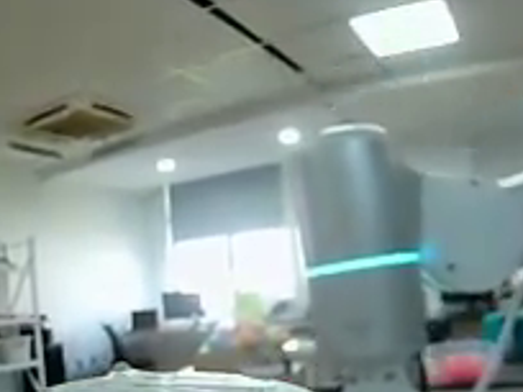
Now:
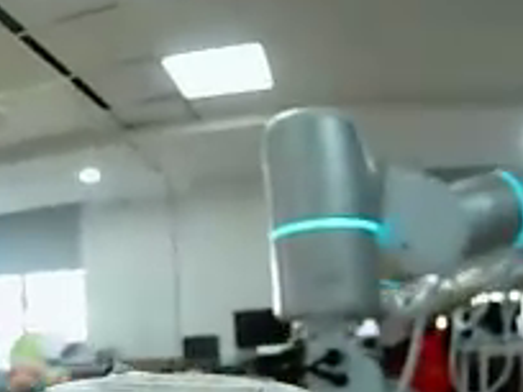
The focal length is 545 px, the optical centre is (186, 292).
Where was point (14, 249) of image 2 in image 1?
[218, 211]
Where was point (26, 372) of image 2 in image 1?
[250, 329]
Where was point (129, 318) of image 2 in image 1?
hidden
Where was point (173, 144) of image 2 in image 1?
[366, 101]
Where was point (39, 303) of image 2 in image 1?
[246, 263]
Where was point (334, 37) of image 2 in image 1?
out of view
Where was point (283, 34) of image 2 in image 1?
out of view
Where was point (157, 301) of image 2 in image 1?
hidden
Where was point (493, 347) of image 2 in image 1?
out of view
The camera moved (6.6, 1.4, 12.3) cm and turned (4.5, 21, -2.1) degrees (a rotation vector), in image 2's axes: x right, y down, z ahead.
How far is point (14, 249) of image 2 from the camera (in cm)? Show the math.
In image 1: (218, 211)
Lens distortion: too large to triangulate
Depth: about 554.8 cm
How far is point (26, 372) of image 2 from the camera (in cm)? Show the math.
In image 1: (250, 329)
Lens distortion: too large to triangulate
Depth: about 222.0 cm
